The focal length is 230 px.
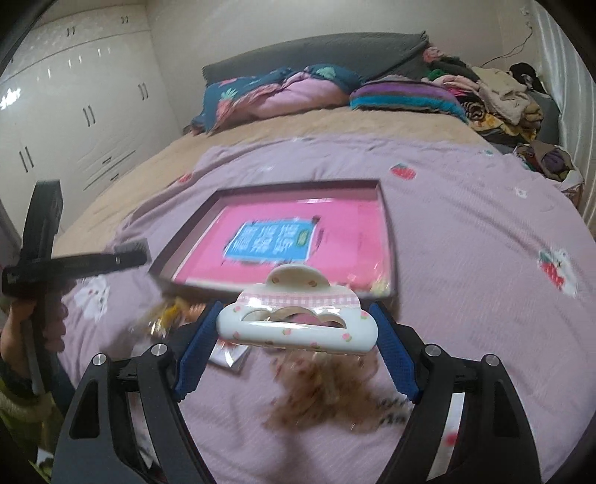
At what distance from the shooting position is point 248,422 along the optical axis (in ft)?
0.494

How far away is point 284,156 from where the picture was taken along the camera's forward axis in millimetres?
570

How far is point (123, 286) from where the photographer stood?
305mm

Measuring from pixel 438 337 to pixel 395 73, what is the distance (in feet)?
6.728

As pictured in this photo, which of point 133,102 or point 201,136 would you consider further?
point 133,102

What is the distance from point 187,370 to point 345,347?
0.207 ft

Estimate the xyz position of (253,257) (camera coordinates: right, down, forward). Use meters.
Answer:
(-0.057, 0.017, 0.305)

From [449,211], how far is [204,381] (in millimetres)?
397

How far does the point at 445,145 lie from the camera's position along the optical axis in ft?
1.670

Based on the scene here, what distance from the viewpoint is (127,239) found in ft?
1.442

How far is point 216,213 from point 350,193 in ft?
0.819

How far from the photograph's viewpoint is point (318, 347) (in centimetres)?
9.1

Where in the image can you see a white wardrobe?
(67, 112)

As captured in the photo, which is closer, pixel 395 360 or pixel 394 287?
pixel 395 360

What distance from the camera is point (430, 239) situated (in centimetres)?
26.5

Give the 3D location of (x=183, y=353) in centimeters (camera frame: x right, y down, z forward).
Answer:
(-4.0, 3.8, 6.7)

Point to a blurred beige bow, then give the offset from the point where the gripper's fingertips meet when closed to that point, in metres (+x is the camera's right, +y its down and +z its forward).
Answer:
[320,391], offset (0.017, 0.070, 0.012)

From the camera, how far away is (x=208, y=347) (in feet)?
0.277
